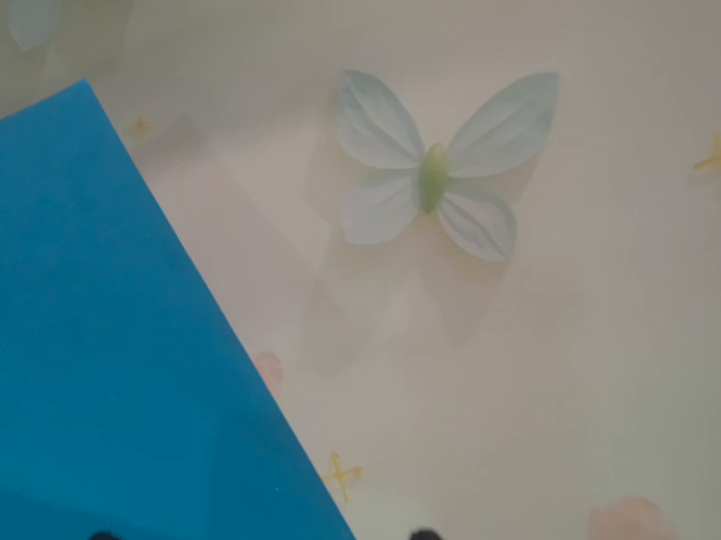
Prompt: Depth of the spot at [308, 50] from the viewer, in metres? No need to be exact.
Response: Estimated at 0.28 metres.

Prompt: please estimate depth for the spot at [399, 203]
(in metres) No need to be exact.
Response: Approximately 0.29 metres.

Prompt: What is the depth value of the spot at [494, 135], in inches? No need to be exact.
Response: 11 inches or so.

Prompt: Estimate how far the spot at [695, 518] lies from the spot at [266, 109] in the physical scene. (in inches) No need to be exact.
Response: Just about 11 inches.

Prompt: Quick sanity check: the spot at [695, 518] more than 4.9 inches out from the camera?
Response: yep

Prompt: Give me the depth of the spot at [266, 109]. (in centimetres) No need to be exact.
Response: It's about 29 centimetres away.

